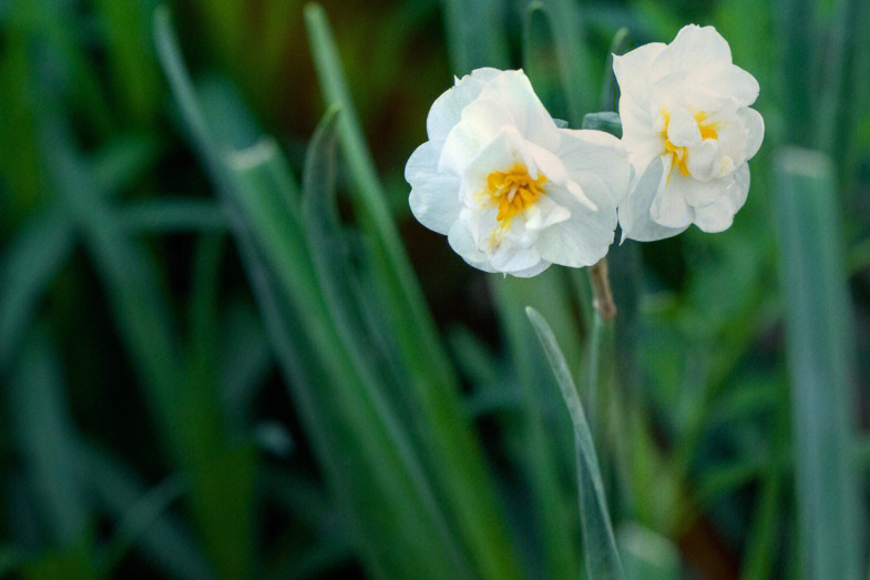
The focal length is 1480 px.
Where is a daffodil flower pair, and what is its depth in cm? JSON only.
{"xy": [587, 172], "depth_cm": 29.8}
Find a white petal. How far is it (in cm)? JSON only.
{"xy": [582, 229], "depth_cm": 30.0}
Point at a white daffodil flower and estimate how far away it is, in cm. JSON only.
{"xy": [514, 179], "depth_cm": 30.0}
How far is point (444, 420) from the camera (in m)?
0.471
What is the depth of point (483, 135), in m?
0.295
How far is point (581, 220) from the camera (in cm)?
30.0
